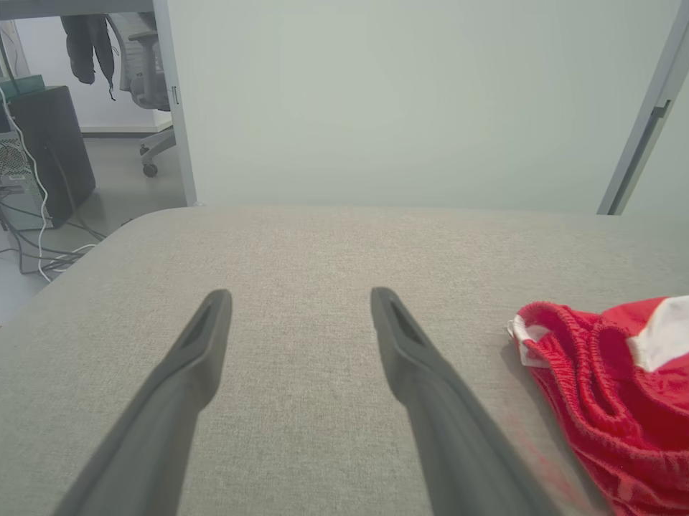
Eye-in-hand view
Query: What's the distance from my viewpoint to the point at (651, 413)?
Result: Approximately 0.202 m.
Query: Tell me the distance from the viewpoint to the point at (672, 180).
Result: Approximately 0.870 m.
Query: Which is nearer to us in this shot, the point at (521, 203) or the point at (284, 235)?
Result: The point at (284, 235).
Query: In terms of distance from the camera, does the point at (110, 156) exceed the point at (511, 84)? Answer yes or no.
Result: Yes.
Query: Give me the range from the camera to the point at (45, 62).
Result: Approximately 2.584 m.
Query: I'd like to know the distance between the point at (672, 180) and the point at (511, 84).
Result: Approximately 0.468 m.
